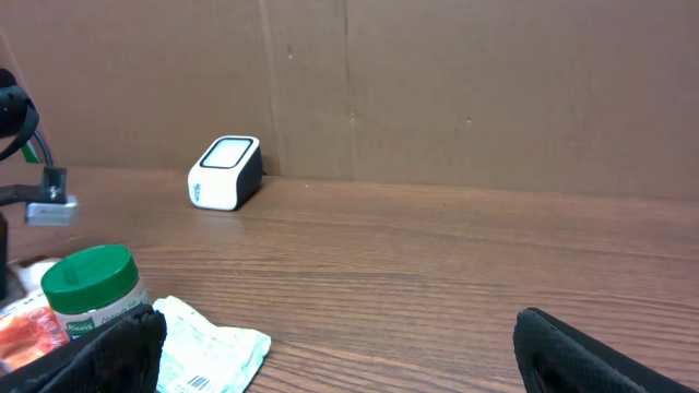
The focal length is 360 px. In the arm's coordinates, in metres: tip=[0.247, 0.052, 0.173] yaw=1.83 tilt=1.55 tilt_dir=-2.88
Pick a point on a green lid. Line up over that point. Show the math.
Green lid: at (93, 277)
Where the gripper would land: below the picture
Offset right in the picture ≈ -0.189 m
Offset up in the picture ≈ 0.133 m
Picture right, in the arm's axes = (cos(yaw), sin(yaw)) = (cos(1.83), sin(1.83)) = (-0.256, 0.967)
Picture up, in the arm's axes = (-sin(yaw), cos(yaw)) = (-0.967, -0.256)
Move = offset right · picture right + offset up · picture up = -0.189 · (-0.256, 0.967) + 0.133 · (-0.967, -0.256) = (-0.080, -0.217) m
Target = tip + move = (0.247, 0.052) + (-0.080, -0.217) = (0.167, -0.165) m
Length of the move = √((-0.080)² + (-0.217)²) = 0.231 m
Lined up before the move (within 0.02 m)? 0.231 ≥ 0.02, so no
